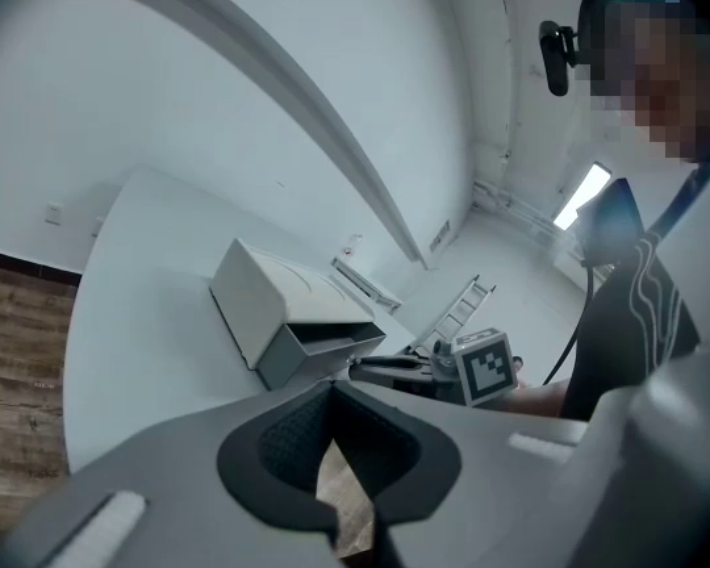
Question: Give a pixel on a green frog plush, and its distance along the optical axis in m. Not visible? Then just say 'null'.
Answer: null

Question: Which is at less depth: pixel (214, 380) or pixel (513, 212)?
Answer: pixel (214, 380)

